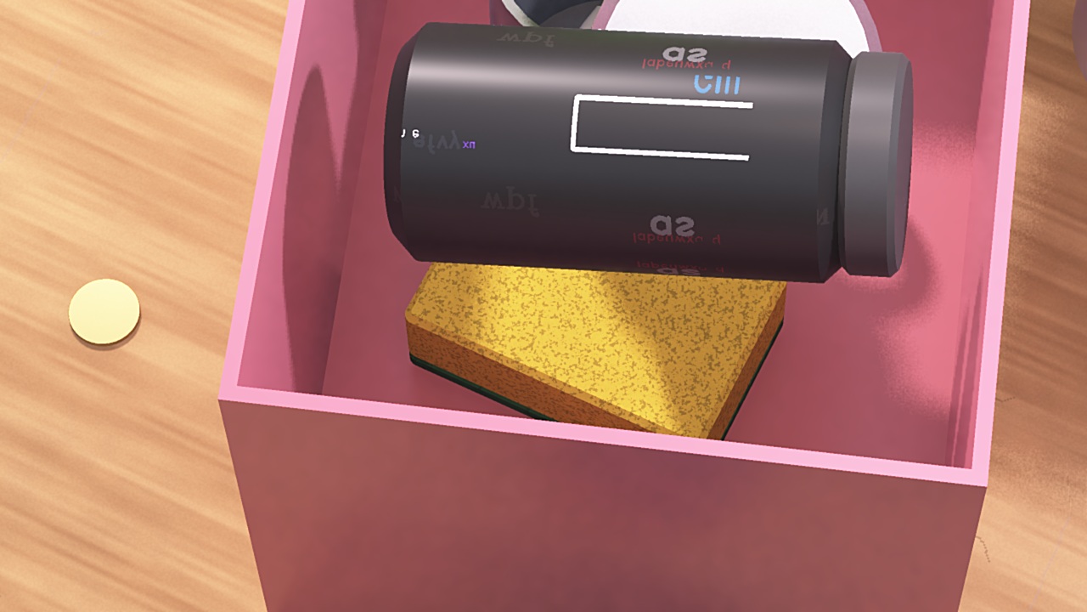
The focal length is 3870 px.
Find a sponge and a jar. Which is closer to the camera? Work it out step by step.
Sponge: at (598, 343), depth: about 115.1 cm
Jar: at (648, 152), depth: about 102.0 cm
Compare the depths: 102.0 < 115.1
Answer: jar
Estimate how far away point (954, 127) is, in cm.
122.3
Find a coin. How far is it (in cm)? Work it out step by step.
Pixel: (104, 312)
Edges: (72, 328), (136, 296)
Size in pixels = sqrt((136 - 72)^2 + (328 - 296)^2) = 72 px
Real size: about 2.2 cm
Distance = focal length * real size / size in pixels = 3870 * 2.2 / 72 = 118.2 cm
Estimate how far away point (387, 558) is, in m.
1.096
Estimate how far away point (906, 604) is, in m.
1.076
